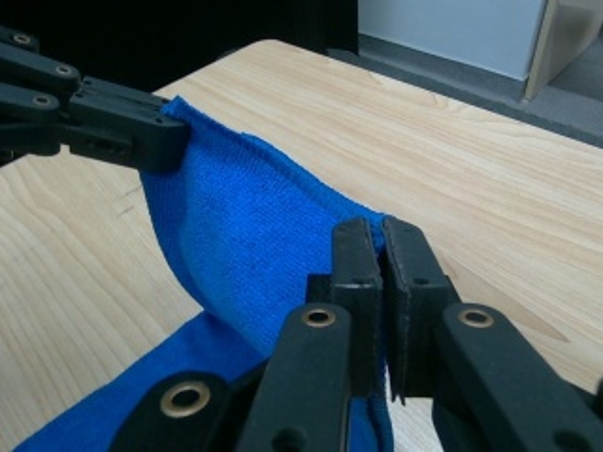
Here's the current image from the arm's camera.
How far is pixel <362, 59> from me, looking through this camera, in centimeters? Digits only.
174.3
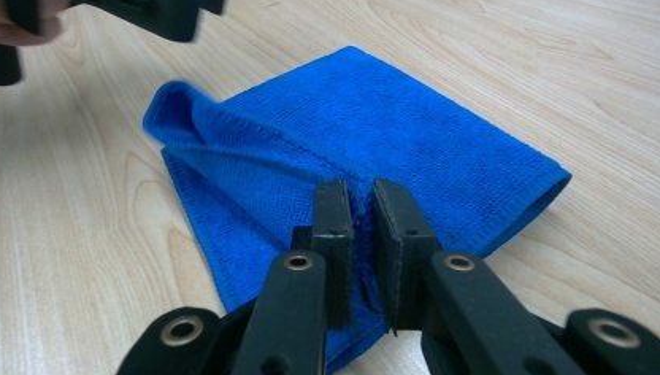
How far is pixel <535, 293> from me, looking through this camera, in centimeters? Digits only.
13.6
